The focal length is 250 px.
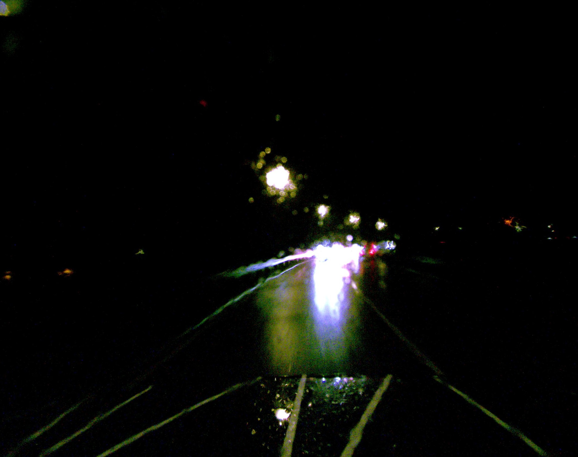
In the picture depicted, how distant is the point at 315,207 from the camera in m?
44.1

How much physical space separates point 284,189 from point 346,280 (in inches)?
434

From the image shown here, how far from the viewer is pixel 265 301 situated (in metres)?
7.77

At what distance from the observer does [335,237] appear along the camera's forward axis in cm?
6354

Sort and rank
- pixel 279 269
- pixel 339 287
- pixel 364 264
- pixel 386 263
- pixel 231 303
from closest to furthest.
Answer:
pixel 231 303, pixel 339 287, pixel 279 269, pixel 386 263, pixel 364 264

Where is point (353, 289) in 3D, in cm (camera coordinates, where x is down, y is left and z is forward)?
(230, -244, 940)

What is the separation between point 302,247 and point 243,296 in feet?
157

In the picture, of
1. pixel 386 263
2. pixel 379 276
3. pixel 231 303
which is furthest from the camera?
pixel 386 263

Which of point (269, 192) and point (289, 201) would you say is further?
point (289, 201)

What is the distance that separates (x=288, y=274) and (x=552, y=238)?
13754mm

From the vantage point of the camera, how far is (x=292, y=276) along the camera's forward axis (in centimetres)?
1395

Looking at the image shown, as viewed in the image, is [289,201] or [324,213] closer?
[289,201]

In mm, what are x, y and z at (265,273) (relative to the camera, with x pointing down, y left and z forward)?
(2759, 1438, 15465)

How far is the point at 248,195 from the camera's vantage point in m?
20.0

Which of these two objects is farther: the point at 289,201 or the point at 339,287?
the point at 289,201

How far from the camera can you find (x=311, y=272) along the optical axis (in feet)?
52.5

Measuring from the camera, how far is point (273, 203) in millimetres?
20017

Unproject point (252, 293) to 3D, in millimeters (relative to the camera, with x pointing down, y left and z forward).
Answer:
(2333, 1323, 9100)

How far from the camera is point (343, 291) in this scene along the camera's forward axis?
9258 mm

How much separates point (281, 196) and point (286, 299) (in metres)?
14.5

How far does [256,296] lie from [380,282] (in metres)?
5.62

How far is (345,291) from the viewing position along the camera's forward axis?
9.32 meters

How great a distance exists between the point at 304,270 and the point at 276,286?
7.07 metres
